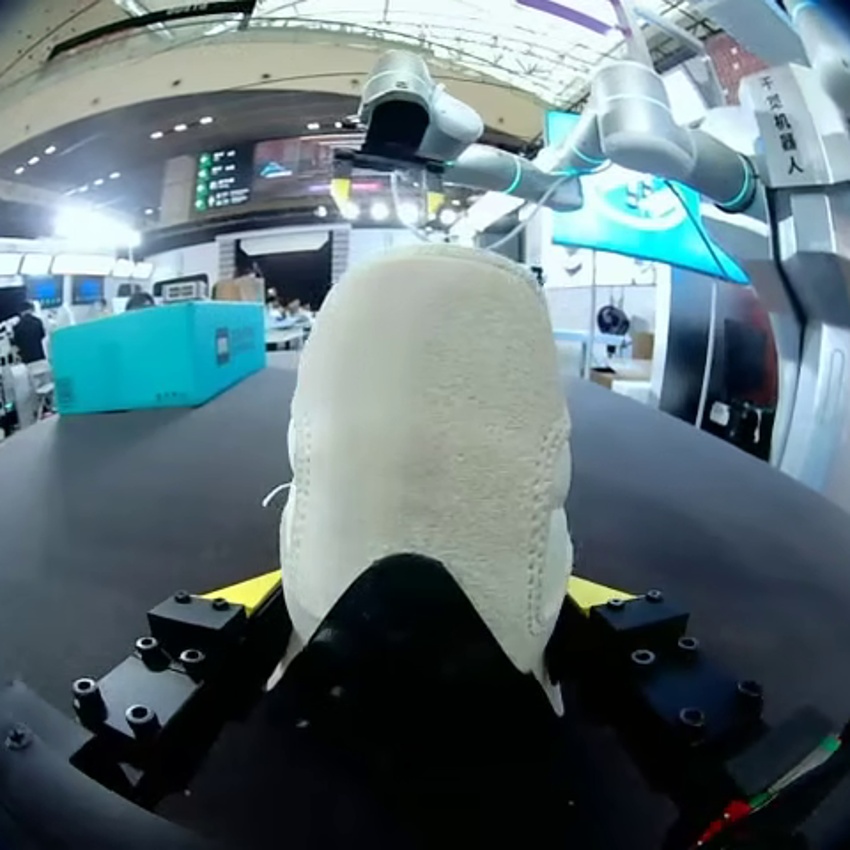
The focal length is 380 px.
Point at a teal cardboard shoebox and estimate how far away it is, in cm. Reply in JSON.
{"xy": [172, 355], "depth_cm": 40.5}
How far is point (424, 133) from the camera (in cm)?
33.9
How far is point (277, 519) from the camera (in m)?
0.201
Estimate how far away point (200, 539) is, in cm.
17.4
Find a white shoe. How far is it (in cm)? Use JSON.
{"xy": [429, 417], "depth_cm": 7.1}
